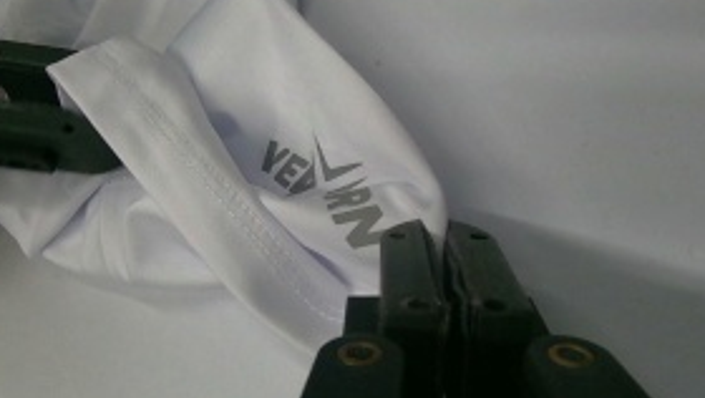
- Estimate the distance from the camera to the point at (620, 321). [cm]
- 9.5 cm or so.
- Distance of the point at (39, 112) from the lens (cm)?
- Somewhere near 16.5 cm.
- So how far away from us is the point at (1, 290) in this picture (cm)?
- Around 23.8 cm.
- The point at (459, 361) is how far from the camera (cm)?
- Roughly 7.5 cm.
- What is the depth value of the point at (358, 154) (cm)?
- I'd estimate 12.1 cm.
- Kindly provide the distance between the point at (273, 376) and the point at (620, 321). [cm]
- Around 7.5 cm, point to point.
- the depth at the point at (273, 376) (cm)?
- It's about 12.5 cm away.
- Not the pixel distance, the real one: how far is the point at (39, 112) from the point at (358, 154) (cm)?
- approx 10.4 cm
